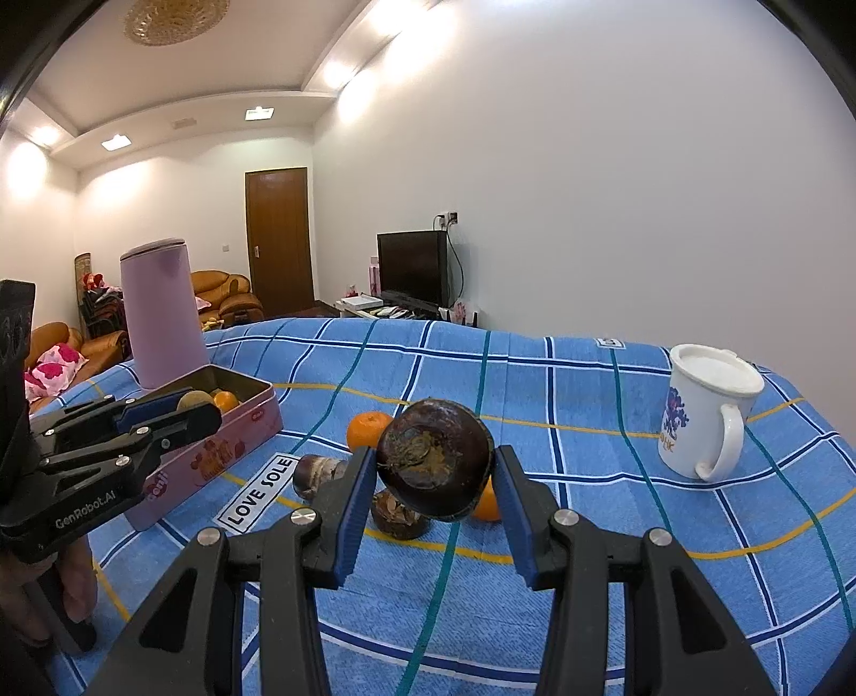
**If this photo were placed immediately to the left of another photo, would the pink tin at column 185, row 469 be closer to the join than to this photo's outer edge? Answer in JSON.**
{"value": "no"}

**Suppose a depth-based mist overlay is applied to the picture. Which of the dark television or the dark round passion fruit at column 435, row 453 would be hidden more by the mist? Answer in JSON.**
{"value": "the dark television"}

